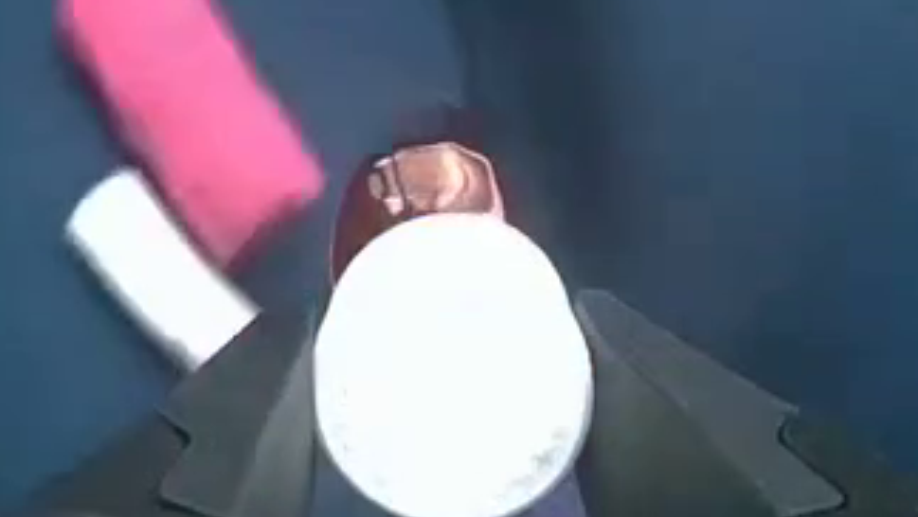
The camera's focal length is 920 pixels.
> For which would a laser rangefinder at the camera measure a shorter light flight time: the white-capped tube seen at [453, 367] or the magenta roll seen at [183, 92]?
the white-capped tube
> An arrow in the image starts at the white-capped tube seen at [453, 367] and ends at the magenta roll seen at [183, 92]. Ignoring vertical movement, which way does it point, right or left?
left
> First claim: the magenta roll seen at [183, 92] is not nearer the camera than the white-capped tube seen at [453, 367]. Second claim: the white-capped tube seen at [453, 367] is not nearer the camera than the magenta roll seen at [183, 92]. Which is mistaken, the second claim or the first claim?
the second claim
